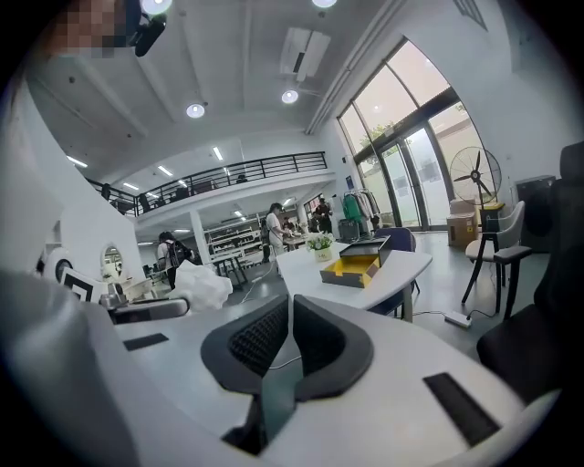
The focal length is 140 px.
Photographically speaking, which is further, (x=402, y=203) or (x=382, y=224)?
(x=382, y=224)

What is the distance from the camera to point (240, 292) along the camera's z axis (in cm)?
254.9

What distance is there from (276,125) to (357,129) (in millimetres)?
3131

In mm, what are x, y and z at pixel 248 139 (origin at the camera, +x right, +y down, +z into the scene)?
(-1750, -3539, 4747)

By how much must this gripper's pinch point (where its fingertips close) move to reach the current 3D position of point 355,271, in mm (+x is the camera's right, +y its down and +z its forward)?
(292, 143, 475)

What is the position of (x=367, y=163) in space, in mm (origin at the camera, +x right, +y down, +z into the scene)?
(2374, -2072, 3850)

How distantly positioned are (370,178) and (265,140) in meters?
4.155

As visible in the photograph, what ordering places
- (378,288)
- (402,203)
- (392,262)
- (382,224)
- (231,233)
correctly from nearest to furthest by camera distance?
(378,288) < (392,262) < (402,203) < (382,224) < (231,233)

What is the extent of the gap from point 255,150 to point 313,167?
236.2cm

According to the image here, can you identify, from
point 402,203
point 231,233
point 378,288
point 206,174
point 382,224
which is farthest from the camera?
point 231,233

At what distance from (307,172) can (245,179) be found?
2276 mm

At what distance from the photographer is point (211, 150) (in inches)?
186.53

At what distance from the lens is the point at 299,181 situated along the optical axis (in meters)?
4.766

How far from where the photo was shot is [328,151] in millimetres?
5004

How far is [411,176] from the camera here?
262.0 centimetres

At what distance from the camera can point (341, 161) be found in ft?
14.606

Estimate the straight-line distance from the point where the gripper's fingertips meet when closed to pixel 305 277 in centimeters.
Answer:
58.9

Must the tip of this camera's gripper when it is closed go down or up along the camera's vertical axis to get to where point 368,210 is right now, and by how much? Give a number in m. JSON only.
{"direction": "up", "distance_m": 0.558}

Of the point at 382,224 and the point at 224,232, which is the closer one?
the point at 382,224

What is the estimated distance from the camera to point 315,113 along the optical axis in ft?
13.575

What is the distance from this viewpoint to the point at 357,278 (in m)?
0.424

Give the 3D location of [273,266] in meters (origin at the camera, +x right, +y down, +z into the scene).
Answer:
(-0.579, 1.130, 3.944)

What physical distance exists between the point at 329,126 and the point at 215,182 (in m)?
4.682

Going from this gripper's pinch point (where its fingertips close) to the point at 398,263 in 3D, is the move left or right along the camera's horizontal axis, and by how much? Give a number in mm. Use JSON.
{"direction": "right", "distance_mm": 449}

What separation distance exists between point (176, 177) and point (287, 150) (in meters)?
5.395

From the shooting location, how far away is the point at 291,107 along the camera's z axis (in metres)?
4.604

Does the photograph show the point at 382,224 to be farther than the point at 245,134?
No
